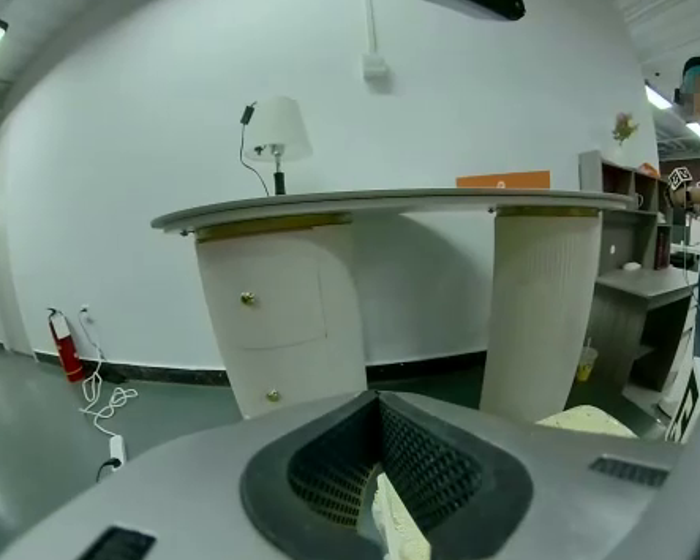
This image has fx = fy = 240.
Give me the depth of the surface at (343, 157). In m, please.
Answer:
0.845 m or so.
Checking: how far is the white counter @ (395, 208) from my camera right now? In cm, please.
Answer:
Roughly 40.6 cm from the viewpoint.
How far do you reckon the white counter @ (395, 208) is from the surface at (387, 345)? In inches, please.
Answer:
Looks like 29.6 in.
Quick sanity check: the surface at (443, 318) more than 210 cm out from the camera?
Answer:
nope
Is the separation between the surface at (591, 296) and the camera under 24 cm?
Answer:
nope
